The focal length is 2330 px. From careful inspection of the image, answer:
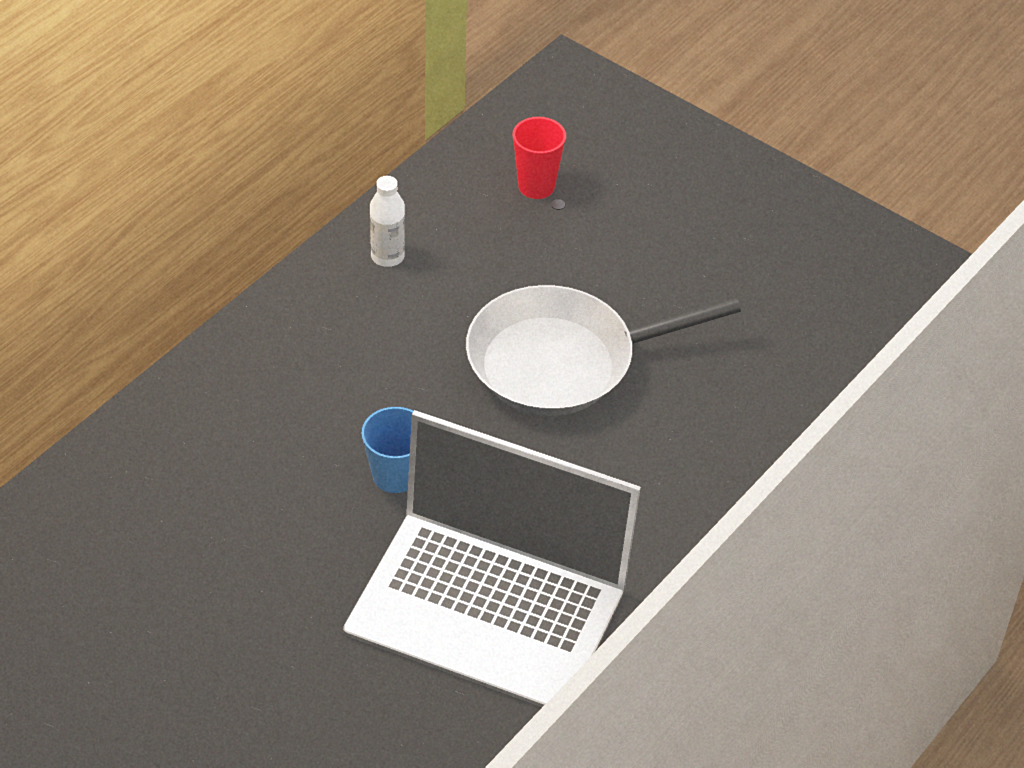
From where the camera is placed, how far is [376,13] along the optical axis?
398.5 centimetres

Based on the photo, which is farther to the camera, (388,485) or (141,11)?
(141,11)

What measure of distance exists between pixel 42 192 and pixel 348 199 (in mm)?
849

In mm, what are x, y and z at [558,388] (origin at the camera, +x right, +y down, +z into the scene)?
(67, 6, 3366)

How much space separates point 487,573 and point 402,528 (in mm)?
138

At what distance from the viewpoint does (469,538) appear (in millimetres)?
3170

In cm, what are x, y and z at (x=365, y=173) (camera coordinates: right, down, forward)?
(-26.5, -38.1, 422.6)

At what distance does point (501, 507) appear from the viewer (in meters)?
3.108

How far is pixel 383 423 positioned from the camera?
3226mm

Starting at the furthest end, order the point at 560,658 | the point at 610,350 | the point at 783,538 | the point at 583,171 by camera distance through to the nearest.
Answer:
the point at 583,171, the point at 610,350, the point at 560,658, the point at 783,538

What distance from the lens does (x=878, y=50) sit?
526.6 centimetres

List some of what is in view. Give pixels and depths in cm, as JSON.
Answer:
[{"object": "bottle", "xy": [387, 224], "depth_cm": 345.6}]

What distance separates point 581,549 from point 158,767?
0.620 metres

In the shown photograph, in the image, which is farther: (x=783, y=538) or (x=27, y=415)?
(x=27, y=415)

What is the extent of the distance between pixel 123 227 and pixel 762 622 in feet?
4.582

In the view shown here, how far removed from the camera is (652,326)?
3389mm

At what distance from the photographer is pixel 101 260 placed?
3.690 m

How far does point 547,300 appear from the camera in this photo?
345.0 cm
